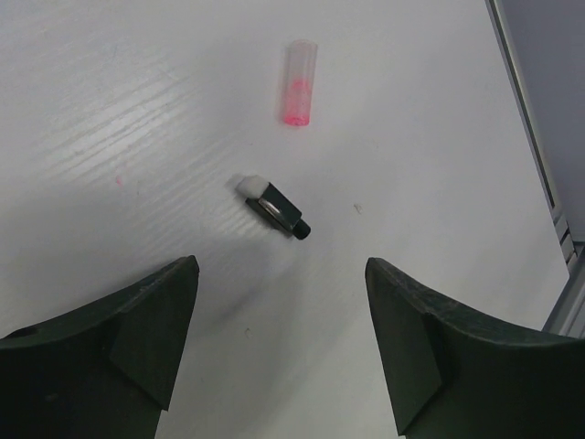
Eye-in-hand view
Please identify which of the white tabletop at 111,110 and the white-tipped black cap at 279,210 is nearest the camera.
white tabletop
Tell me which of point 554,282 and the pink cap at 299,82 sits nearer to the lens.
pink cap at 299,82
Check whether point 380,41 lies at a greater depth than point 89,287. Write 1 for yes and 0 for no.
1
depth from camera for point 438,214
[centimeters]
24.1
